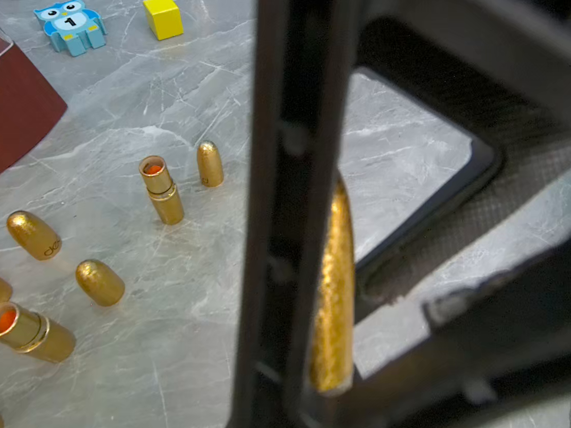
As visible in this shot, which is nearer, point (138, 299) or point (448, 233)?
point (448, 233)

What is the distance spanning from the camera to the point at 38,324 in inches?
7.74

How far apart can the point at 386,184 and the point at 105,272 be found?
220 mm

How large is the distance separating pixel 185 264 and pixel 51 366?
92 millimetres

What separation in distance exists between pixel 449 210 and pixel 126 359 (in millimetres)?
218

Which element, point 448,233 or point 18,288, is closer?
point 448,233

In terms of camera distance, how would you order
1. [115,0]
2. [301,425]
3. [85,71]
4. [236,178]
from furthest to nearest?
[115,0], [85,71], [236,178], [301,425]

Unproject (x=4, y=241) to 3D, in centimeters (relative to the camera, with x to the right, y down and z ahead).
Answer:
(-20.0, 1.7, 26.4)

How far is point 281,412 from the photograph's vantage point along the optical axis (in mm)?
61

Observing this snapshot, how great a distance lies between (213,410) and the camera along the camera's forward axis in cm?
21.7

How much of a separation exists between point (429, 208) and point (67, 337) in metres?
0.23

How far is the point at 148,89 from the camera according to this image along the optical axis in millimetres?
344

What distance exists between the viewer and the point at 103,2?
41.4cm

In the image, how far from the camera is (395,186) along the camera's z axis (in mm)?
298

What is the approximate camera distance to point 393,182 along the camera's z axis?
0.30 metres

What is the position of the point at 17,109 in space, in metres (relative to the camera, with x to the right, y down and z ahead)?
(-0.212, -0.079, 0.283)

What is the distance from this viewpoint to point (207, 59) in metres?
0.37

